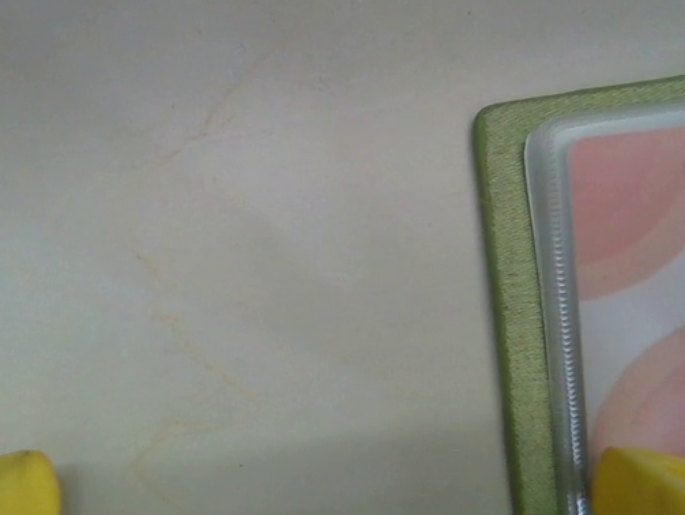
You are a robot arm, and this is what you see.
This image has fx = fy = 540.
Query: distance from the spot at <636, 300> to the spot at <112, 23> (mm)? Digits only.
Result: 106
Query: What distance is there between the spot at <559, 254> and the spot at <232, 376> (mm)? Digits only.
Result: 63
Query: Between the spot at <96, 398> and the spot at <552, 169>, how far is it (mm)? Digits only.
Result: 94
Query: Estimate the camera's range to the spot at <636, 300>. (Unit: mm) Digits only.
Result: 96
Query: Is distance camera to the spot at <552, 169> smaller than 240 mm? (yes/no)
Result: Yes.
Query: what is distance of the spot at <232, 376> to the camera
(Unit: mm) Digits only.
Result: 99
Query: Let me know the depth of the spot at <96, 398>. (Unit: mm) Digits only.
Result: 98
